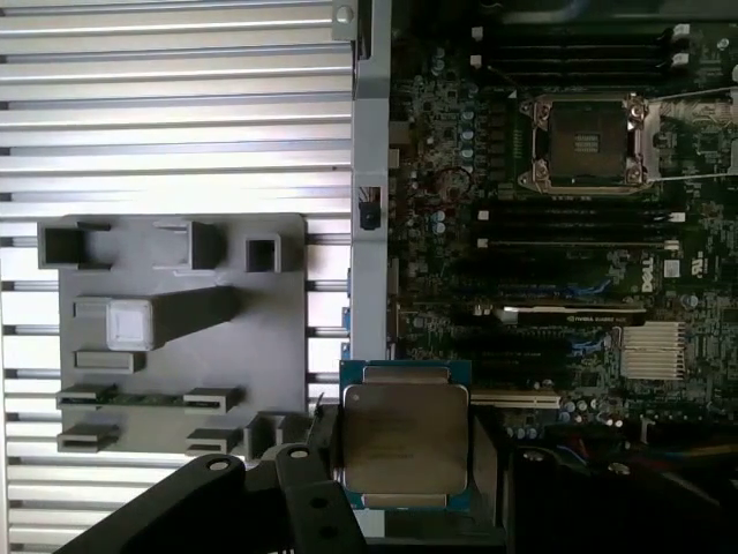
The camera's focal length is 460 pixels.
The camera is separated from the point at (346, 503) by 9 centimeters.
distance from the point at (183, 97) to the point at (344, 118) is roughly 14 centimeters
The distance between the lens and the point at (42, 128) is 40 centimeters.
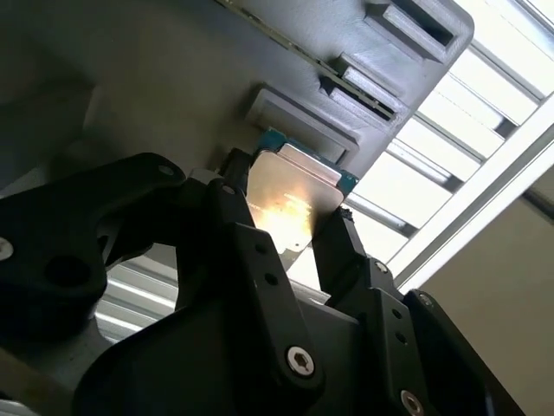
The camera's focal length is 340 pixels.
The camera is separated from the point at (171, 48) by 16 centimeters.
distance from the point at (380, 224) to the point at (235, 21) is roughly 14 centimeters
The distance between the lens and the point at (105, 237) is 9 centimeters.
